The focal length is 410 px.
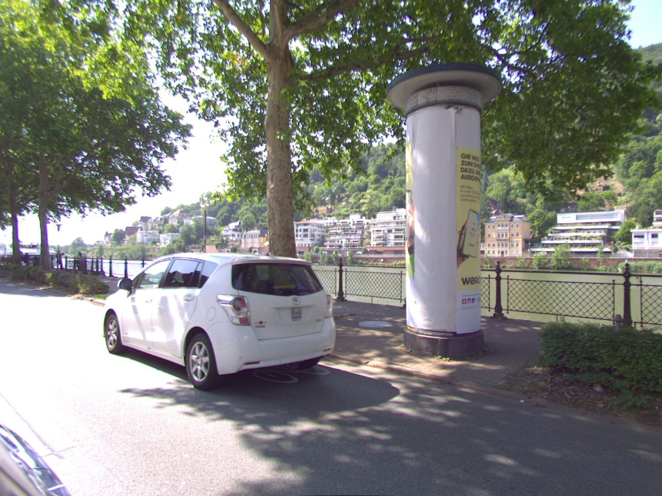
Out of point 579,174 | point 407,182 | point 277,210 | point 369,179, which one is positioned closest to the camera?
point 407,182

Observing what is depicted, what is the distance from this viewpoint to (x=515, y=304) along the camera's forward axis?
9.04m

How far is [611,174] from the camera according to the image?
10.9 m

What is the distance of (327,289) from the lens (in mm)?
4424

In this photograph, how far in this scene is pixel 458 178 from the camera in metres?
6.17

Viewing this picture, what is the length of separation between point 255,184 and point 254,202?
2.95 feet

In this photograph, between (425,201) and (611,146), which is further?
(611,146)

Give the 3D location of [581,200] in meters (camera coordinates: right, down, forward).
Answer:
(6.69, -1.24, 10.73)

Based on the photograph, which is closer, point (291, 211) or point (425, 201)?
point (425, 201)

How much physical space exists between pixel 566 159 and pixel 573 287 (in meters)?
3.53

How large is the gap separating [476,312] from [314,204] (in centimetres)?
828

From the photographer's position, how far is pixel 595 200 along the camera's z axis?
10.5m

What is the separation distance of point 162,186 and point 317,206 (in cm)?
2249

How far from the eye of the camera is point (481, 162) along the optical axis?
6396 millimetres

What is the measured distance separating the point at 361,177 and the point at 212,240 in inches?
379

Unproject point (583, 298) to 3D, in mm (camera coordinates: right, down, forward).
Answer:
(5128, 994, 8161)

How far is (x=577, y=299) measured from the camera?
827 centimetres

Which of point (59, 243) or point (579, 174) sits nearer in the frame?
point (579, 174)

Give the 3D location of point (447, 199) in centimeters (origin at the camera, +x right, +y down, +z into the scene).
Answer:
(176, -72, 618)

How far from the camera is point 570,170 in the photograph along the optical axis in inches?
429

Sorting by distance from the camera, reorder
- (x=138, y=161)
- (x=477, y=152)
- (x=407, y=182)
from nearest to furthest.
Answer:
(x=477, y=152) < (x=407, y=182) < (x=138, y=161)

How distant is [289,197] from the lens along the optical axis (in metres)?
9.64

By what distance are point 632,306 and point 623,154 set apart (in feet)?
18.1
